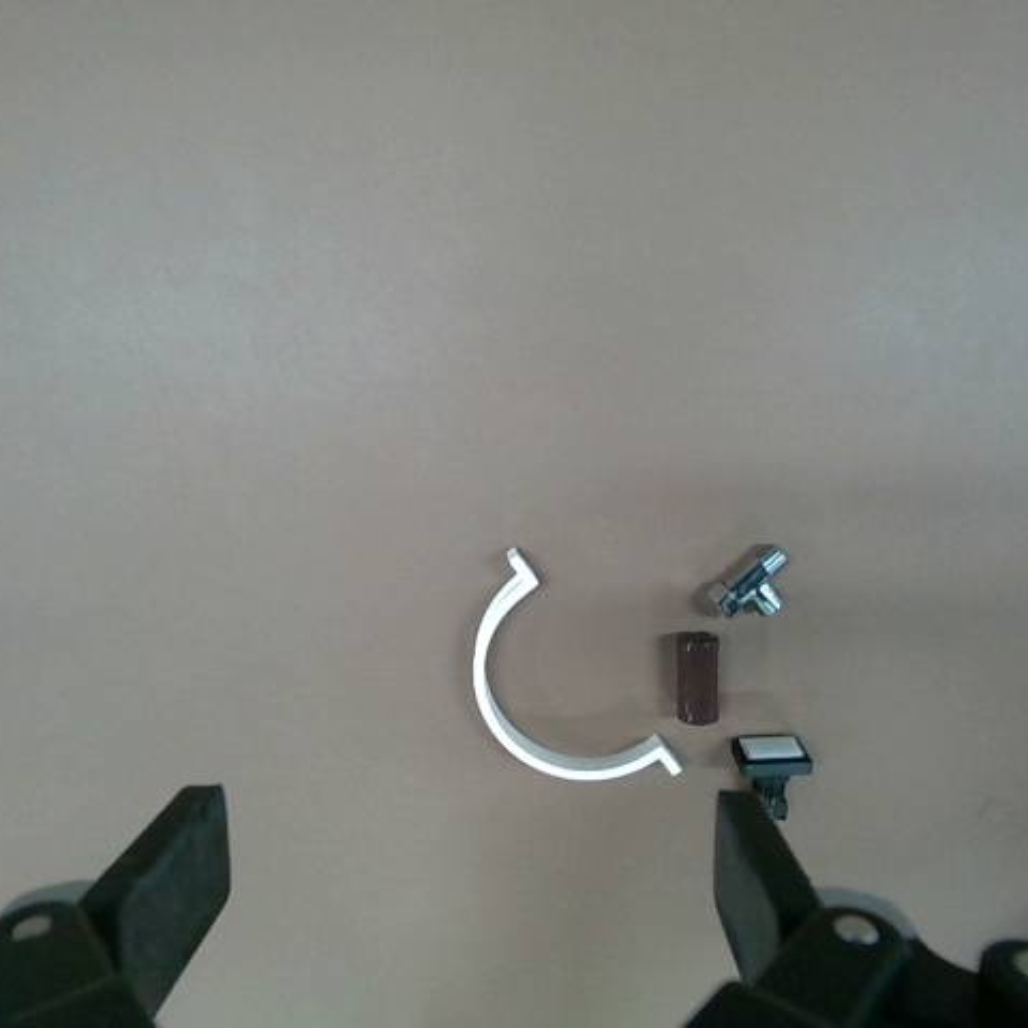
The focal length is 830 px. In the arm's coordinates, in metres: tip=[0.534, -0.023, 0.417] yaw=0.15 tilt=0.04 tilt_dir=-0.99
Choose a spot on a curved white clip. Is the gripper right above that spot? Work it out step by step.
Curved white clip: at (581, 769)
Spot straight below the gripper: (498, 537)
Error right in the image ~ 0.055 m
Error up in the image ~ -0.168 m
Image right, in the arm's axes = (cos(yaw), sin(yaw)) = (cos(0.15), sin(0.15)) = (0.989, 0.149)
Image up, in the arm's axes = (-sin(yaw), cos(yaw)) = (-0.149, 0.989)
Move = error right * image right + error up * image up = 0.055 * (0.989, 0.149) + (-0.168) * (-0.149, 0.989) = (0.079, -0.158) m
New position = tip + move = (0.534, -0.023) + (0.079, -0.158) = (0.613, -0.181) m
Length of the move = sqrt(0.079**2 + (-0.158)**2) = 0.177 m
Lined up (within 0.02 m)? 0.177 >= 0.02, so no
